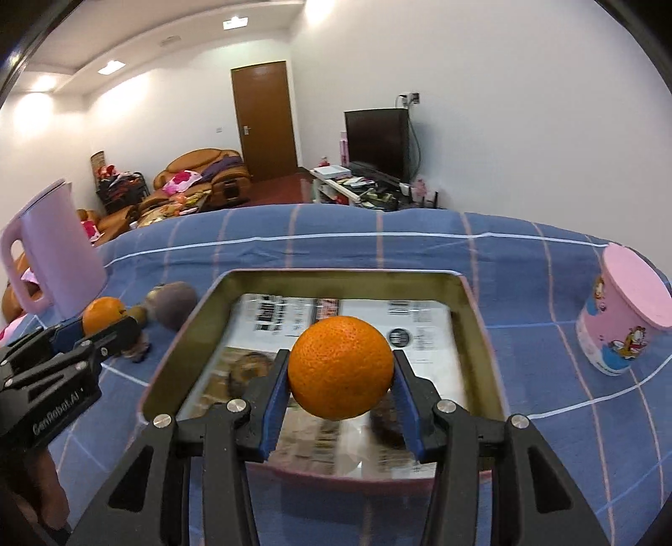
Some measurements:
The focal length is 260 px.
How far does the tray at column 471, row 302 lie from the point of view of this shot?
157 mm
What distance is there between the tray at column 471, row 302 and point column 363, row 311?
91 mm
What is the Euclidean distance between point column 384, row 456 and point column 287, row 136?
4519 mm
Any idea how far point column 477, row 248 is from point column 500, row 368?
113 mm
